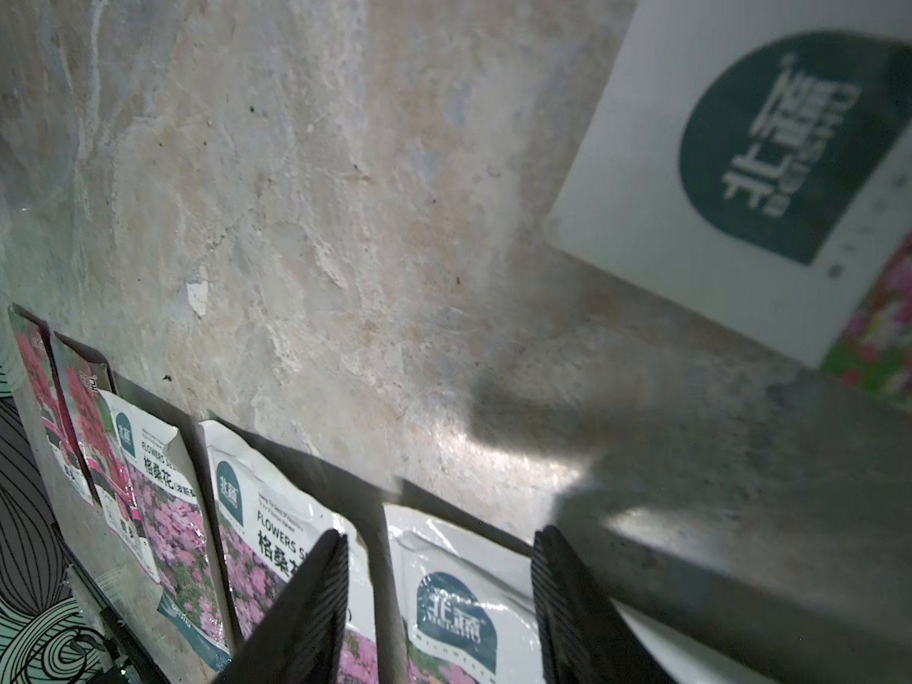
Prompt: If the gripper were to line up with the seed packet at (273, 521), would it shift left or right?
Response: left

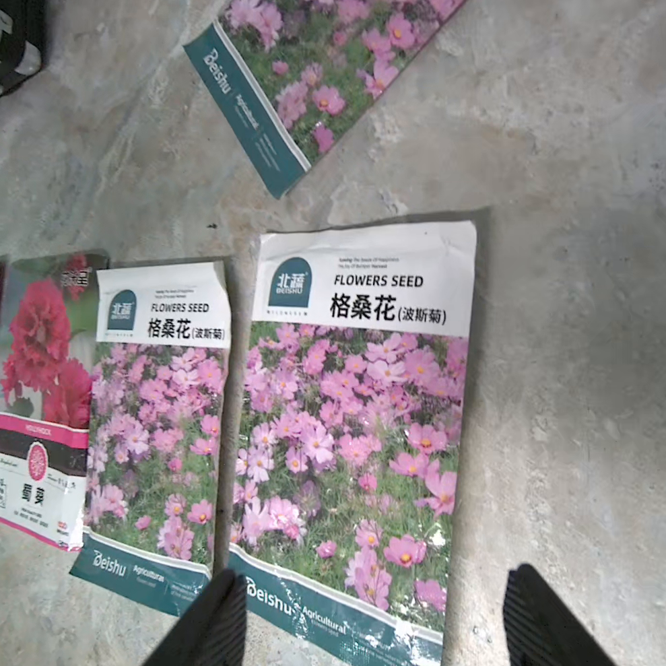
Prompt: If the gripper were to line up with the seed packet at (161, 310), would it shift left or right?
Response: left

